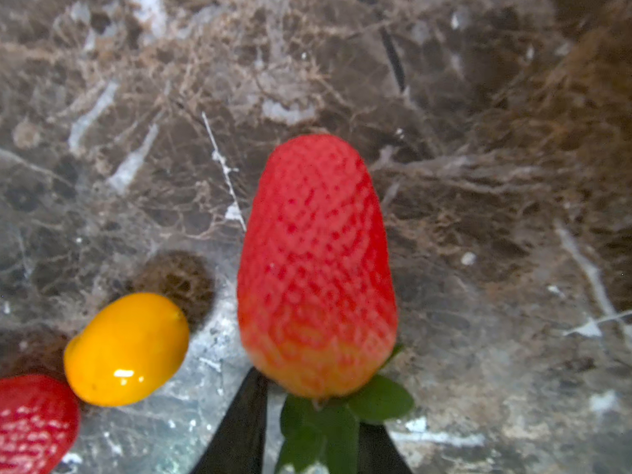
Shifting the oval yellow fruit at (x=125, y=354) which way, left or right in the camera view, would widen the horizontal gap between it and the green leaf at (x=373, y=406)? left
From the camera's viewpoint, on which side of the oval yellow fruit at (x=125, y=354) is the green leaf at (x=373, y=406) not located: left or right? left
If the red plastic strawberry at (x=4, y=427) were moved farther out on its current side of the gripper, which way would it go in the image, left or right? left
